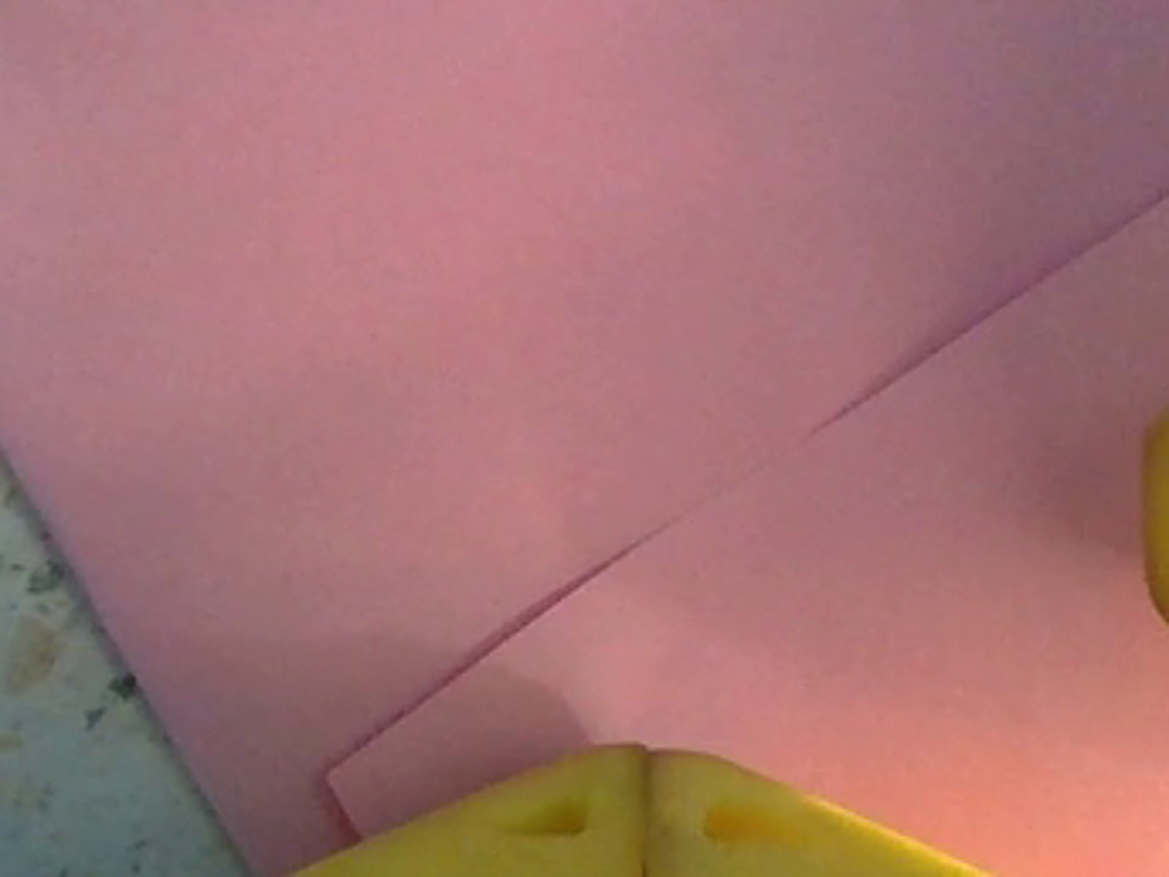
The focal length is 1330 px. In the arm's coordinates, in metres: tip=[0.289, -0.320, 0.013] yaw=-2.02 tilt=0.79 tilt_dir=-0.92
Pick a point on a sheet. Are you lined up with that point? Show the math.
Sheet: at (491, 144)
Going straight down, the gripper lands at: (629, 826)
Offset right in the image: about -0.012 m
Offset up in the image: about 0.048 m
Image right, in the arm's axes = (cos(yaw), sin(yaw)) = (cos(-2.02), sin(-2.02)) = (-0.434, -0.901)
Image up, in the arm's axes = (-sin(yaw), cos(yaw)) = (0.901, -0.434)
Move = offset right * image right + offset up * image up = -0.012 * (-0.434, -0.901) + 0.048 * (0.901, -0.434) = (0.048, -0.010) m
New position = tip + move = (0.289, -0.320) + (0.048, -0.010) = (0.337, -0.330) m
Distance to move = sqrt(0.048^2 + (-0.010)^2) = 0.049 m
Lined up (within 0.02 m)? 0.049 >= 0.02, so no
